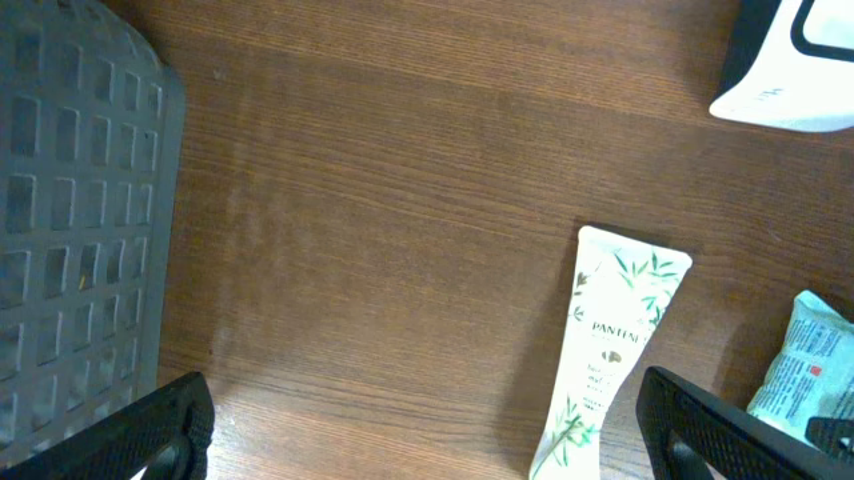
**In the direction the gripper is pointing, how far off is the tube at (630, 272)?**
It's 0.185 metres.

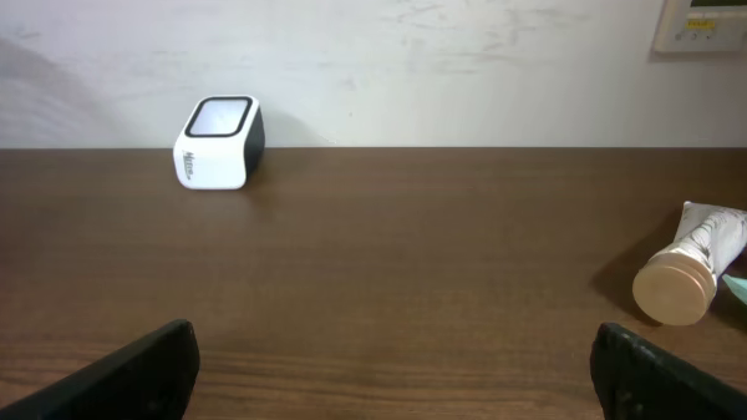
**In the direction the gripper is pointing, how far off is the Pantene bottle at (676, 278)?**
It's 0.167 metres.

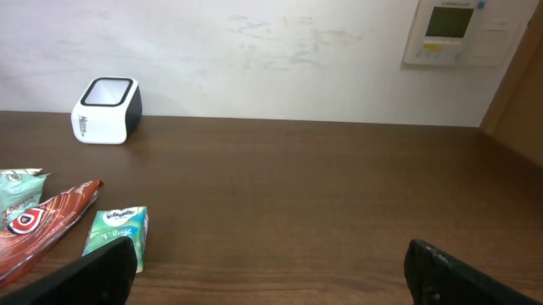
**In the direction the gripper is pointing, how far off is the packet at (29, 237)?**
It's 0.137 metres.

